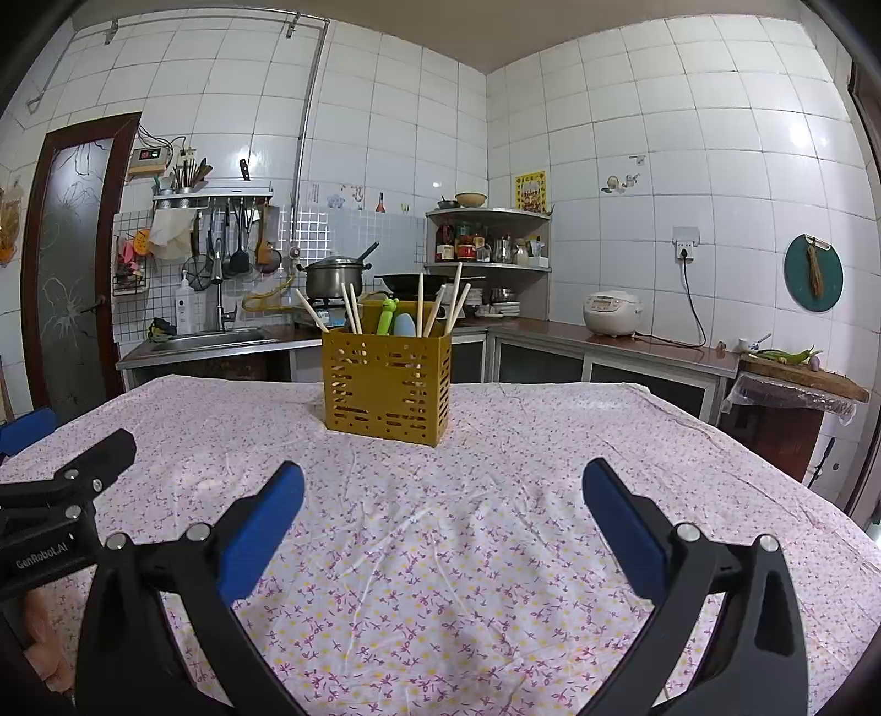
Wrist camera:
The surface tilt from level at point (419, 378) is 88 deg.
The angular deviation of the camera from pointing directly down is 77 deg.
